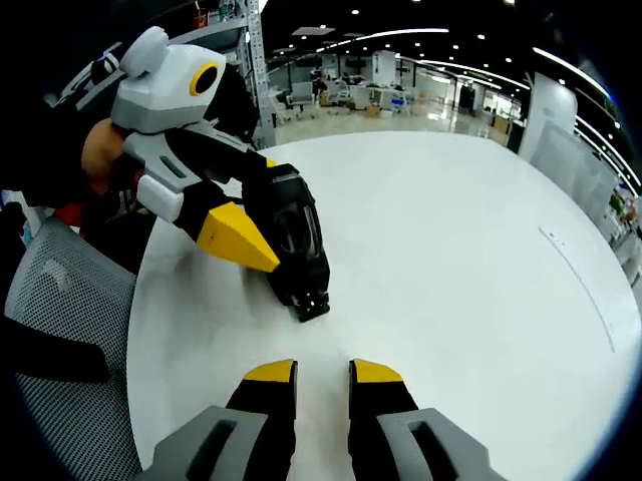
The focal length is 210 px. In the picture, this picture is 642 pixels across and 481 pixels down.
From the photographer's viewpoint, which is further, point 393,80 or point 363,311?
point 393,80

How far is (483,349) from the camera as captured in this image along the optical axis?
11.8 cm

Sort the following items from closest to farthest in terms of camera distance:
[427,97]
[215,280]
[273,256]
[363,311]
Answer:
[273,256], [363,311], [215,280], [427,97]

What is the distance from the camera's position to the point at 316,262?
0.455 ft

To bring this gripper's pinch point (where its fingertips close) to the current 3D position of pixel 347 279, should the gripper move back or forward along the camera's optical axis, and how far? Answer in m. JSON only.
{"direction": "forward", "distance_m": 0.045}

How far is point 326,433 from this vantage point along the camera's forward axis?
96 millimetres

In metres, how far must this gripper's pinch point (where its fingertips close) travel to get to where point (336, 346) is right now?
0.010

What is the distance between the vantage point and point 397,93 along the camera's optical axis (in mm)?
3045

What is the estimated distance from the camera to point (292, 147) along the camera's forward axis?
42.8 centimetres

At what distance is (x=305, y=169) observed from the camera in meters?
0.347

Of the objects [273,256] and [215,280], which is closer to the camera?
[273,256]

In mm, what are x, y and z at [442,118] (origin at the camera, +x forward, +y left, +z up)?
(3255, -2491, 2861)

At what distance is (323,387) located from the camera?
117mm

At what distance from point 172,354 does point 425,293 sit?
21.5 centimetres

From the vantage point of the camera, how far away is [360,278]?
0.557 feet

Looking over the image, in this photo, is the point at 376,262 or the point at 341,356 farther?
the point at 376,262

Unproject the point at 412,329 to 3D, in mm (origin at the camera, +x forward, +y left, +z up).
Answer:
(138, -64, -54)

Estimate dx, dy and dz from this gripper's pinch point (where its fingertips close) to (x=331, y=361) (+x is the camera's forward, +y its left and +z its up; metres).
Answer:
(0.003, -0.001, -0.008)

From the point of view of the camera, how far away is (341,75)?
11.364ft

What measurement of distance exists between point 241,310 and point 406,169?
0.290m

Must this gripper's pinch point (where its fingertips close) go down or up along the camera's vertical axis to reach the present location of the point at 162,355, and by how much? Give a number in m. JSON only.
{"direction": "down", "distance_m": 0.023}

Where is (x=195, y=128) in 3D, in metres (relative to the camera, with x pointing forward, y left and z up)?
(0.142, 0.117, 0.115)

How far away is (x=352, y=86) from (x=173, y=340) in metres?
4.482

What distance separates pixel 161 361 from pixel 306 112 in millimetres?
4484

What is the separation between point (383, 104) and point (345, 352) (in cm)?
431.7

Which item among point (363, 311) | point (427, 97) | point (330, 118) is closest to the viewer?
point (363, 311)

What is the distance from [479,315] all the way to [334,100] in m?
4.654
